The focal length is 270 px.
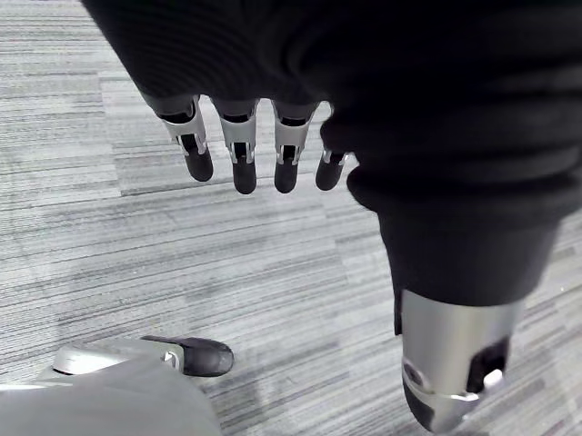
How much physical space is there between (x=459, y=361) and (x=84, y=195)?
685mm

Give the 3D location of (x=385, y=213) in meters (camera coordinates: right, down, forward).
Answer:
(0.021, -0.003, 0.066)

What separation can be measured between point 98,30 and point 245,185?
79.6cm

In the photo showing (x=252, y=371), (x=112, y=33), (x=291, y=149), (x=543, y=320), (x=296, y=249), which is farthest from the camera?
(x=543, y=320)

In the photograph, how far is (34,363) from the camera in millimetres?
464

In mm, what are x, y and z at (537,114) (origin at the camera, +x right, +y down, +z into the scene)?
(41, -19, 46)

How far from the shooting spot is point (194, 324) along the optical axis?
1.811ft

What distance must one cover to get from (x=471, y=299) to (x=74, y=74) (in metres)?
0.856

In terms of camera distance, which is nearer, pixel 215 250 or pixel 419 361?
pixel 419 361

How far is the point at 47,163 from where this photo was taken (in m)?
0.555

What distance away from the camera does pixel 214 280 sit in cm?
58.7

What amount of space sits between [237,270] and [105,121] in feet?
1.444

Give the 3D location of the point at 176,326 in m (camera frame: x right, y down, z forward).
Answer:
(-0.238, 0.197, 0.543)

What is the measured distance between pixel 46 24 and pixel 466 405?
3.265ft

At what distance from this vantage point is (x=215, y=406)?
52.6 centimetres

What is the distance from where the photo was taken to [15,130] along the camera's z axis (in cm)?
55.3

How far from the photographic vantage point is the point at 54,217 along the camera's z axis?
1.746 feet

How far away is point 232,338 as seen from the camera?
1.859 ft

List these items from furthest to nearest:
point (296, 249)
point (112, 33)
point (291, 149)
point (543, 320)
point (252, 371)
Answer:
point (543, 320) > point (296, 249) > point (252, 371) > point (291, 149) > point (112, 33)

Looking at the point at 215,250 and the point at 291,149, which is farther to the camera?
the point at 215,250

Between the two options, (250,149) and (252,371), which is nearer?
(250,149)

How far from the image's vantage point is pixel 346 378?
611 mm

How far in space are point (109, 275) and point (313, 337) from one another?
434 mm
